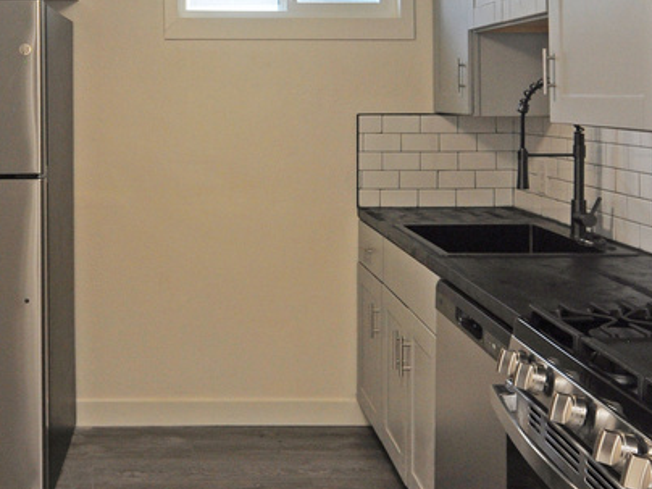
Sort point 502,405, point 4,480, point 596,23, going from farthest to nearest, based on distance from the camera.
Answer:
point 4,480 > point 596,23 > point 502,405

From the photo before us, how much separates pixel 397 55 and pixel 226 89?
2.55ft

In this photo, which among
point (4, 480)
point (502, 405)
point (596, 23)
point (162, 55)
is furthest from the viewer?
point (162, 55)

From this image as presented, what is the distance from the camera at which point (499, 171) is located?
176 inches

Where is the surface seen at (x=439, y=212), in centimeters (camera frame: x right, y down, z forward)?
(48, -14, 429)

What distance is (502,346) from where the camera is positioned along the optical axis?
2285 millimetres

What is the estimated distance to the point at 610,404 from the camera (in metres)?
1.69

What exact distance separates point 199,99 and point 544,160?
1.50 meters

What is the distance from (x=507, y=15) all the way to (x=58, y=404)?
222cm

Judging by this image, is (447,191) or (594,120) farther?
(447,191)

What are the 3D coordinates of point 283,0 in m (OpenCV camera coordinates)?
(-0.19, -1.09, 4.35)

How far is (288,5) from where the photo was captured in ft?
14.2

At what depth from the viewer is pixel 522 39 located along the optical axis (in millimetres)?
3838

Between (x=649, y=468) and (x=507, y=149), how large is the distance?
3097 mm

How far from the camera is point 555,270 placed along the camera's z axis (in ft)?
9.24

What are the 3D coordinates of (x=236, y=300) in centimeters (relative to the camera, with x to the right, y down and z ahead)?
(-40, 25, 442)

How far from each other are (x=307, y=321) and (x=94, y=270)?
0.98 m

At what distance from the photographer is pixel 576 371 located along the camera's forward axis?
1843 millimetres

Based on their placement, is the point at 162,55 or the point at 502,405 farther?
the point at 162,55

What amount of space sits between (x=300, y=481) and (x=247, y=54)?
1836 millimetres

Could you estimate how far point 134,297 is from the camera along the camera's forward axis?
4.36m

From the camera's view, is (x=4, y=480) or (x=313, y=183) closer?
(x=4, y=480)

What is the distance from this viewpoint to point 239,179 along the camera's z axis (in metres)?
4.37
